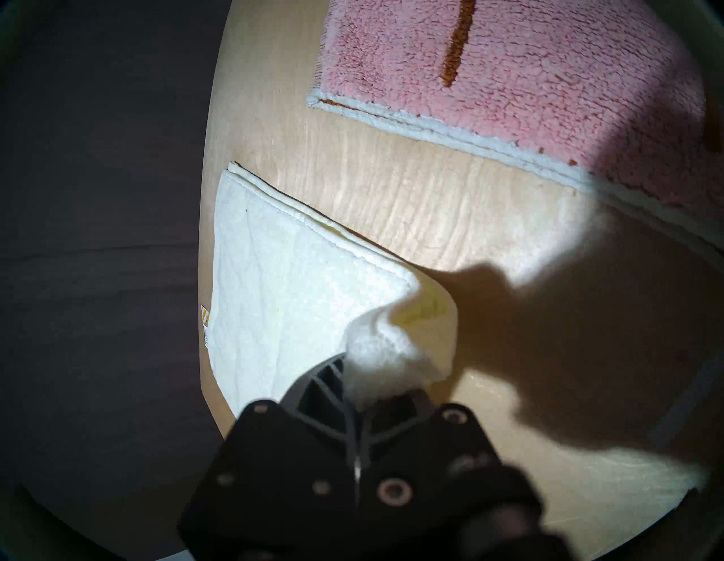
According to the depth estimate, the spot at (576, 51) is 67 mm from the camera.
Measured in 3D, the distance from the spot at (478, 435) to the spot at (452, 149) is 111 mm.
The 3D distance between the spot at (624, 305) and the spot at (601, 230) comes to 27 mm.
